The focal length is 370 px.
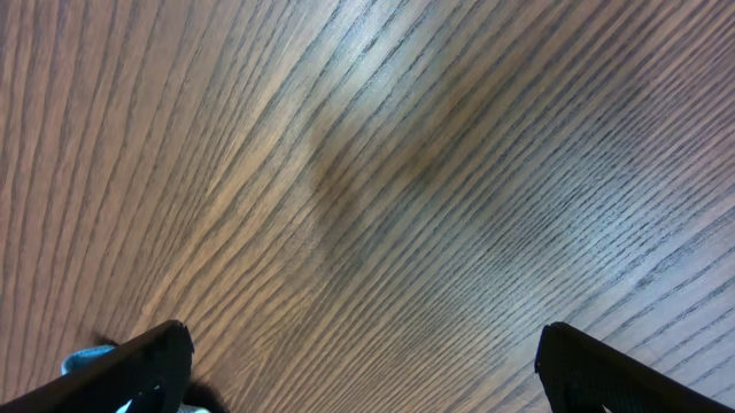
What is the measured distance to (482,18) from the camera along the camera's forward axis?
129 mm

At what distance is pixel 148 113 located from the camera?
168 millimetres

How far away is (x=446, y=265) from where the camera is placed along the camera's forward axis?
16.7cm

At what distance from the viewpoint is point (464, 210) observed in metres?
0.156

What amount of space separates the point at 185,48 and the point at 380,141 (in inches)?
3.54

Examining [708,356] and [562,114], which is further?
[708,356]

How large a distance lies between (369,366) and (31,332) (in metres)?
0.227

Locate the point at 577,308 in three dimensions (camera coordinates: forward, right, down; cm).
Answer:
(16.3, 9.4, 4.5)

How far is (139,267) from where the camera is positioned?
20.4cm

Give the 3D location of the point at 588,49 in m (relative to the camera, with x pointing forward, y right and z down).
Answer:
(0.127, 0.077, -0.053)

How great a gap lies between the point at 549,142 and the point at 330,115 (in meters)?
0.086

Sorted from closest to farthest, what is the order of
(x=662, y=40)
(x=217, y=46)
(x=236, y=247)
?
(x=662, y=40) → (x=217, y=46) → (x=236, y=247)

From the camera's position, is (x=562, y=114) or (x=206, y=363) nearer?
(x=562, y=114)

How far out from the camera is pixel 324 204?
16.8 centimetres

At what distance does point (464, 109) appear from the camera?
5.58 inches

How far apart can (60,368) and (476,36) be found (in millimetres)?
326

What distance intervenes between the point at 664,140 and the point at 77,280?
29.8cm

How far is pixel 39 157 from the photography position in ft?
0.621

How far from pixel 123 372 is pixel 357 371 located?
0.492 feet

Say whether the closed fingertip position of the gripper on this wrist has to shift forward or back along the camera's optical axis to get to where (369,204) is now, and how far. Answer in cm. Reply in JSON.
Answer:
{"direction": "forward", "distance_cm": 6.9}

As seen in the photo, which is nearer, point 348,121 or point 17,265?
point 348,121

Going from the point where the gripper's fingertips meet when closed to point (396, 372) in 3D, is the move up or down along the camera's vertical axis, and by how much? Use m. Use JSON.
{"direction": "down", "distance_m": 0.054}

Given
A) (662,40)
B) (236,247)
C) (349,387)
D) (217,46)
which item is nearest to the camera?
(662,40)

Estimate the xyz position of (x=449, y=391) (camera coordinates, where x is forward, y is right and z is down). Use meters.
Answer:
(0.194, 0.045, 0.098)

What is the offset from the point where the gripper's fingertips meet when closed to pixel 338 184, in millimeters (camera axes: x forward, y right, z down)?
(68, -11, -44)

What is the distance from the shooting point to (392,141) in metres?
0.152

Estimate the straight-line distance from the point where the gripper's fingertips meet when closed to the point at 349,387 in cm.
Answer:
13.0
